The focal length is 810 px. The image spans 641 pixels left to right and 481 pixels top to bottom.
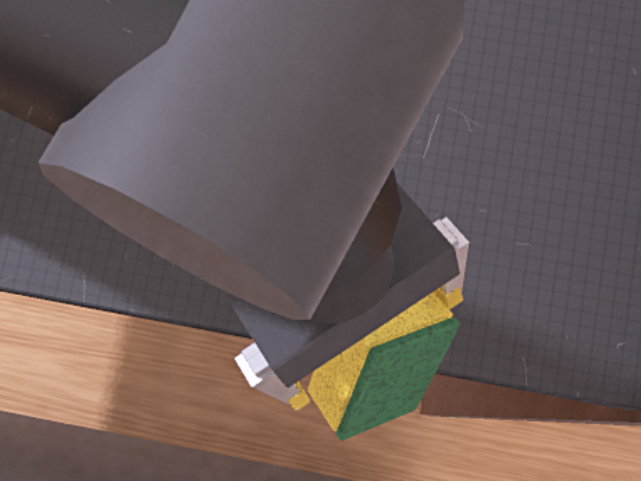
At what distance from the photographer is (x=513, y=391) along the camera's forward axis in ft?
3.358

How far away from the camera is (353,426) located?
1.544 ft

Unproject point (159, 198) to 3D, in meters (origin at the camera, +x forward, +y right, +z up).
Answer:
(0.214, -0.043, 0.011)

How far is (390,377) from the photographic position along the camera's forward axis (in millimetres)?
446

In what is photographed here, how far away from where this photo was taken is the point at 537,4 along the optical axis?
0.744 meters

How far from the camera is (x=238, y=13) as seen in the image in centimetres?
22.6

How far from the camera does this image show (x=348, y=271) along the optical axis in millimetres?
304

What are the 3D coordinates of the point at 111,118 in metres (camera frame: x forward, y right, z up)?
(0.225, -0.059, 0.034)

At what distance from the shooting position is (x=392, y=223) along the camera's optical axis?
0.313m

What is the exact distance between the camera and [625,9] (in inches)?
29.47

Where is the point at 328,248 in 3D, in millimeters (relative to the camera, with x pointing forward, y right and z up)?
(242, 2, -2)

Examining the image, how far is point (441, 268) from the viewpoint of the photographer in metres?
0.375
